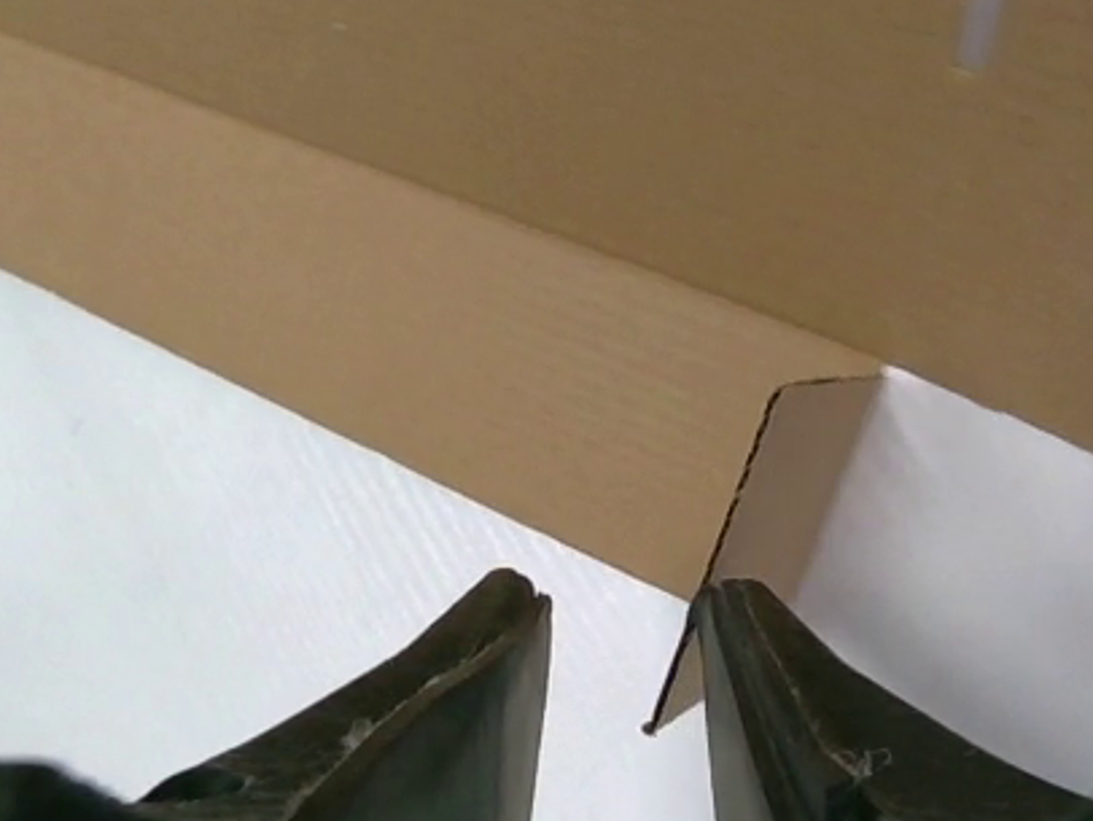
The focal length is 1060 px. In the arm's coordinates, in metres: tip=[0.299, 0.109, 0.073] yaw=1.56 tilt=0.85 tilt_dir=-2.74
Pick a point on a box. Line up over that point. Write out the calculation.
Box: pixel (612, 130)
Going straight down, the gripper lands at: (743, 537)
Error right in the picture ≈ -0.034 m
Error up in the picture ≈ 0.080 m
Picture right, in the arm's axes = (cos(yaw), sin(yaw)) = (cos(1.56), sin(1.56)) = (0.011, 1.000)
Picture up, in the arm's axes = (-sin(yaw), cos(yaw)) = (-1.000, 0.011)
Move = error right · picture right + error up · picture up = -0.034 · (0.011, 1.000) + 0.080 · (-1.000, 0.011) = (-0.080, -0.033) m
New position = tip + move = (0.299, 0.109) + (-0.080, -0.033) = (0.219, 0.076) m
Distance to move = √((-0.080)² + (-0.033)²) = 0.087 m
Already lined up (within 0.02 m)? 0.087 ≥ 0.02, so no
